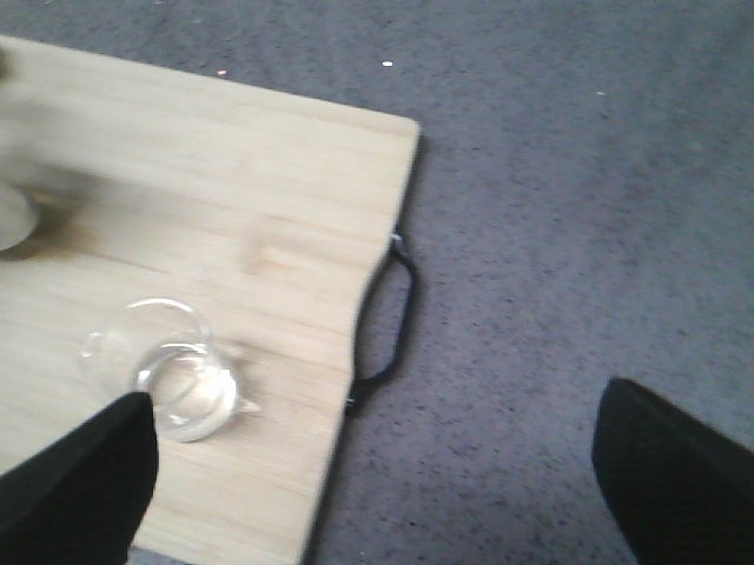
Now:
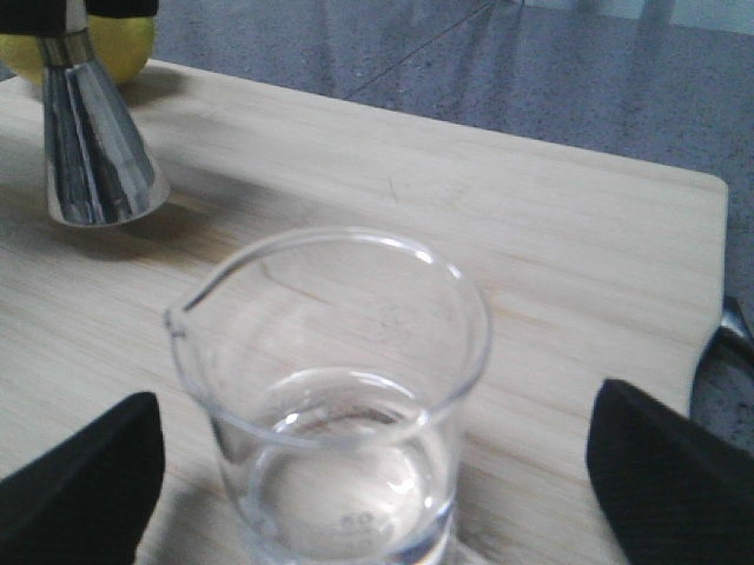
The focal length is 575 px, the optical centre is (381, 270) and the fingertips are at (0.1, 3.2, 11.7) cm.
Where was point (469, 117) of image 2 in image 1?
[255, 51]
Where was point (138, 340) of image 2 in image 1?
[58, 318]
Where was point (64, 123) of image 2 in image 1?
out of view
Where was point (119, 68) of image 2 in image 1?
out of view
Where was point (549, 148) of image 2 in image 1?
[304, 104]
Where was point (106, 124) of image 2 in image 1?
out of view
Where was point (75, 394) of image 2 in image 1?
[37, 358]
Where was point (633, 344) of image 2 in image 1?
[337, 273]
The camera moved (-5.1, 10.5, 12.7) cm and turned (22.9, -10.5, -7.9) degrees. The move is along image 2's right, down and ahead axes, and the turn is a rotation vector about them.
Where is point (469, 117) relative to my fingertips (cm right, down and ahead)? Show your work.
Match in image 1: (255, 51)
Lens distortion: small
Corrected for the turn = (255, 51) rotated by (-22.9, 10.5, 7.9) degrees = (381, 285)
Shift in y = 285 − 117 = 168 px
Pixels from centre = 285 − 270 = 15 px
Depth = (focal length × move down − pixels from centre × move ahead) ÷ shift = (575 × 10.5 − 15 × 12.7) ÷ 168 = (6037.5 − 190.5) ÷ 168 = 5847 ÷ 168 = 34.8 cm
Right of the camera = (x − centre x) × depth ÷ focal length = (469 − 381) × 34.8 ÷ 575 = 5.3 cm
Down from the camera = (y − centre y) × depth ÷ focal length = (117 − 270) × 34.8 ÷ 575 = -9.3 cm
Offset = (right, down, depth) − fingertips = (5.3, -9.3, 34.8) − (0.1, 3.2, 11.7) = (5.2, -12.5, 23.1) cm
Would closing now pinch that exact spot? no
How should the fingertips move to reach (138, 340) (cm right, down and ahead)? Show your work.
Match in image 1: (58, 318)
Lens distortion: small
Corrected for the turn = (58, 318) rotated by (-22.9, 10.5, 7.9) degrees = (142, 514)
Shift in y = 514 − 340 = 174 px
Pixels from centre = 514 − 270 = 244 px
Depth = (focal length × move down − pixels from centre × move ahead) ÷ shift = (575 × 10.5 − 244 × 12.7) ÷ 174 = (6037.5 − 3098.8) ÷ 174 = 2938.7 ÷ 174 = 16.9 cm
Right of the camera = (x − centre x) × depth ÷ focal length = (138 − 381) × 16.9 ÷ 575 = -7.1 cm
Down from the camera = (y − centre y) × depth ÷ focal length = (340 − 270) × 16.9 ÷ 575 = 2.1 cm
Offset = (right, down, depth) − fingertips = (-7.1, 2.1, 16.9) − (0.1, 3.2, 11.7) = (-7.2, -1.1, 5.2) cm
Would closing now pinch that exact spot? no
